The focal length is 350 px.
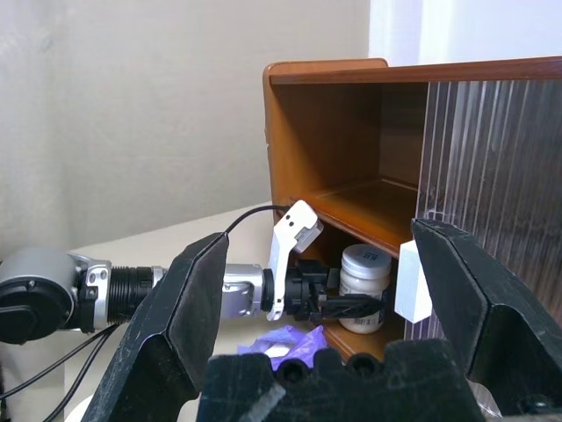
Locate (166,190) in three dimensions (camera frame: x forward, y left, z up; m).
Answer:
(0.808, 0.257, 0.054)

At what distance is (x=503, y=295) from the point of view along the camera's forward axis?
0.220ft

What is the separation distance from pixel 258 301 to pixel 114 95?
1.908 feet

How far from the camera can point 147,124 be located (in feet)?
2.455

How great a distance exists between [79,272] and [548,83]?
1.174 ft

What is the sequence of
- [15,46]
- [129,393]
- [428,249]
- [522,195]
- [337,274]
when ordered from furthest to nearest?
[15,46] > [337,274] > [522,195] > [428,249] > [129,393]

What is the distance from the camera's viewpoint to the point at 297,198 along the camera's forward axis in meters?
0.424

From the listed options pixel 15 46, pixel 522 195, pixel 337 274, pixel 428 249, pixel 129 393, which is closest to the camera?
pixel 129 393

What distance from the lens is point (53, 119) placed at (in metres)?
0.672

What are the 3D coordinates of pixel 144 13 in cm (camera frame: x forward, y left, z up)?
(68.4, 26.5, 40.2)

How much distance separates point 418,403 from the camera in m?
0.054

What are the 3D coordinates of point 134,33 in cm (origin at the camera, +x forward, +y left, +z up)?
(68.8, 28.6, 36.3)

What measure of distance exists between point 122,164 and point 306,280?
563 millimetres

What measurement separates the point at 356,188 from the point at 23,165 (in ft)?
2.111

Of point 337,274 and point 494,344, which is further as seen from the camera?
point 337,274

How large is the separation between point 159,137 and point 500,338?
2.581ft

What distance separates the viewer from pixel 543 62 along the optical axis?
0.542ft

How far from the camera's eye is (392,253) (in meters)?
0.286

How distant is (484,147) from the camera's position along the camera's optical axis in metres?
0.206

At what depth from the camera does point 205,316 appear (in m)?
0.085

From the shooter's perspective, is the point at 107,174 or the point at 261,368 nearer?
the point at 261,368

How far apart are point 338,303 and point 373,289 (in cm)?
4.2
